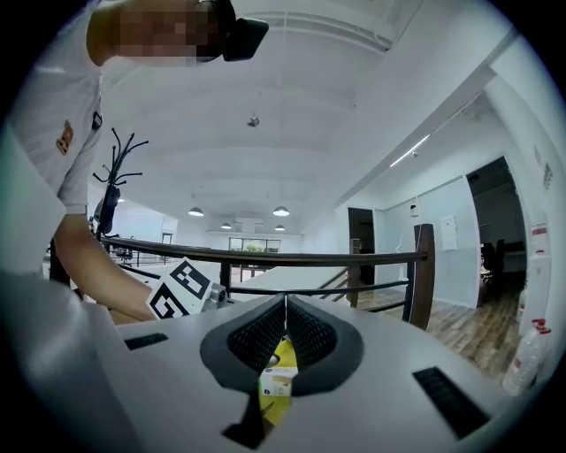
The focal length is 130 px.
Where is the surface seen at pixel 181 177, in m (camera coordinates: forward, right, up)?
(4.532, -4.224, 2.094)

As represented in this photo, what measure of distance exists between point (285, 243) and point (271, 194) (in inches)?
132.89

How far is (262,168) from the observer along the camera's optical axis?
4.453 metres

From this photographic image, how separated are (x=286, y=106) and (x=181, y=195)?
246.98 inches

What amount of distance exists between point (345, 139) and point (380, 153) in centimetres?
137.6

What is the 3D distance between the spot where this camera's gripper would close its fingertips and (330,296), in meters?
2.895

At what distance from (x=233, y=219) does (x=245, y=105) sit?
6253mm

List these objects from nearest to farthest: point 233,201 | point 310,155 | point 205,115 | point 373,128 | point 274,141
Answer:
point 373,128, point 205,115, point 274,141, point 310,155, point 233,201

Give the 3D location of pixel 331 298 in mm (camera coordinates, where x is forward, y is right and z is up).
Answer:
(2470, 962, -1445)

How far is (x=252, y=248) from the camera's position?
7944 mm

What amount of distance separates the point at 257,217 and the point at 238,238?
1.805 metres

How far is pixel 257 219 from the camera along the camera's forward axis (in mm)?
7498

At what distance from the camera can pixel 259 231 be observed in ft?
25.583

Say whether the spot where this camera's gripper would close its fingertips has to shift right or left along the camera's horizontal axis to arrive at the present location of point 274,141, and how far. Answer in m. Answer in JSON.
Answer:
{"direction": "left", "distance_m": 0.258}

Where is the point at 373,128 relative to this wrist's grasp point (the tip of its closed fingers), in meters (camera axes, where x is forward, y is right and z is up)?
(1.524, 1.459, 1.668)

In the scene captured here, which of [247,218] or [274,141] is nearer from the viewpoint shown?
[274,141]

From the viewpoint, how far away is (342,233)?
386.5cm

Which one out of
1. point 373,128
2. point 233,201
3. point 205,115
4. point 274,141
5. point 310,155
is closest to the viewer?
point 373,128

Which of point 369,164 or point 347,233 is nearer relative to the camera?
point 369,164

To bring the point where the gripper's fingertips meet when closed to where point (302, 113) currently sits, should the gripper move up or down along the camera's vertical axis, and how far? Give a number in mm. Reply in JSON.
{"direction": "up", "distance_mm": 2641}

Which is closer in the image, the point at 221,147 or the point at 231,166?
the point at 221,147

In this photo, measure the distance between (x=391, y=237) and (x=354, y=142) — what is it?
11.000ft

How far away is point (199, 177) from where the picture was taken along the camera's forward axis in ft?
15.360

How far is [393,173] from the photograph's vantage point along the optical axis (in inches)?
137.54

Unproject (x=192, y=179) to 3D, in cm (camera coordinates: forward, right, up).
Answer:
(473.8, -381.3, 203.4)

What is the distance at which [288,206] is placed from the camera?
7.254m

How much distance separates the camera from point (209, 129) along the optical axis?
278.4 centimetres
